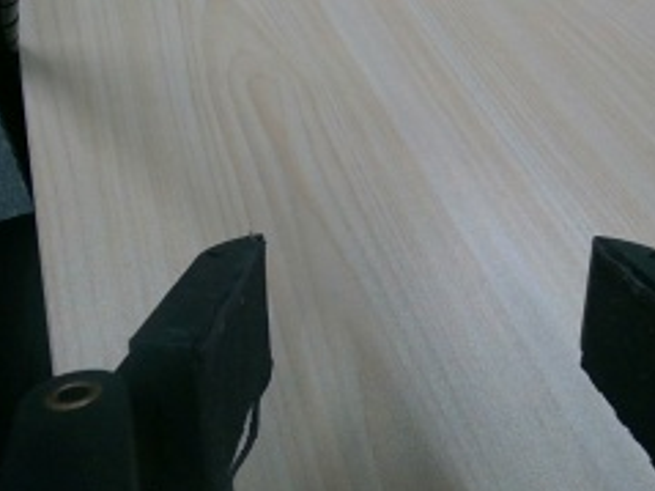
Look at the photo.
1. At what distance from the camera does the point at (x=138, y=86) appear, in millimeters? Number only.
199
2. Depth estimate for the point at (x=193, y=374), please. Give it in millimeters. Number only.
69
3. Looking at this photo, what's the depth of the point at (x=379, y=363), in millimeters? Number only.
144
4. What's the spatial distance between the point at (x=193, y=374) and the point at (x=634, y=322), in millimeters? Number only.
61
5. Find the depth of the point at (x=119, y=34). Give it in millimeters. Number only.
216
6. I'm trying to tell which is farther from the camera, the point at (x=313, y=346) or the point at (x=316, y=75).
point at (x=316, y=75)
